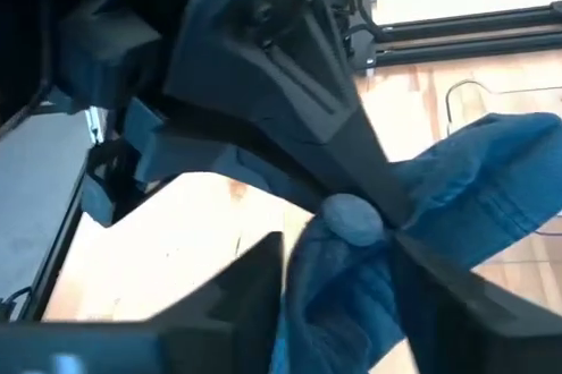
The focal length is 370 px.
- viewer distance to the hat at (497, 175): 11.3 centimetres
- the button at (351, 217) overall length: 1.8 centimetres
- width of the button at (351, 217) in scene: 1.2 centimetres
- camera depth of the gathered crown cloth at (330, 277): 10.0 centimetres
